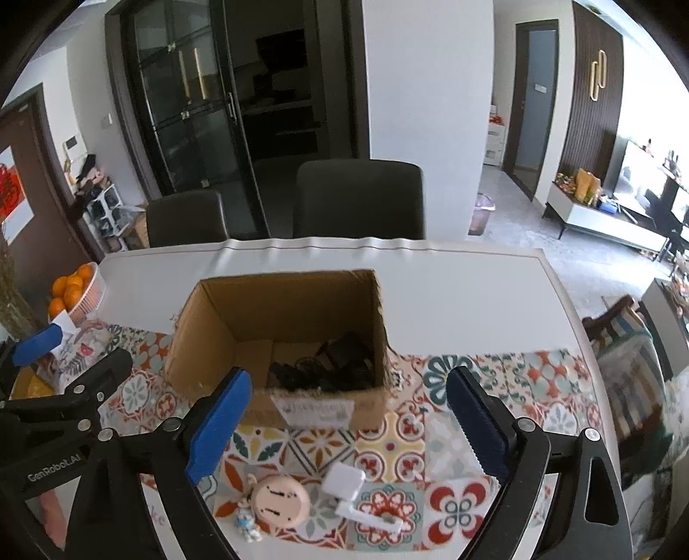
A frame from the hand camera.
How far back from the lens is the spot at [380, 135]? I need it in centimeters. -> Roughly 112.0 centimeters
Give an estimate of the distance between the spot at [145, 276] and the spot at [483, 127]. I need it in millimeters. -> Roughly 1525 millimeters
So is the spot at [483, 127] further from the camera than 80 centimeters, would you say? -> Yes
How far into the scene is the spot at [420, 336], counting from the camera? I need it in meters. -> Roughly 0.418 meters
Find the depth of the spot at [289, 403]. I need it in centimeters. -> Roughly 22.6 centimeters
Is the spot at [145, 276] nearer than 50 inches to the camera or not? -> Yes
